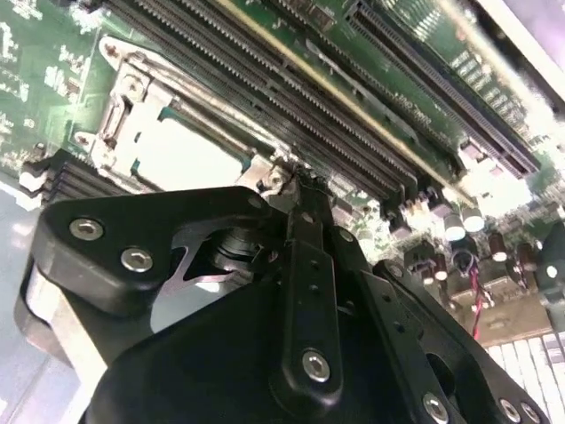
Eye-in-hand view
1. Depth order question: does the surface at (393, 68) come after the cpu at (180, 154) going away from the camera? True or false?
false
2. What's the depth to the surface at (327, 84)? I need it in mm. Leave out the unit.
121
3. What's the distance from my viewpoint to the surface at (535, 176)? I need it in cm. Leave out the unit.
14.0
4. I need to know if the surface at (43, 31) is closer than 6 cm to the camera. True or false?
false
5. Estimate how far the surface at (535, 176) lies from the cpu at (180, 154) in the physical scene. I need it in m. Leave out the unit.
0.146
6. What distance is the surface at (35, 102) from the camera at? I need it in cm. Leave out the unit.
15.7
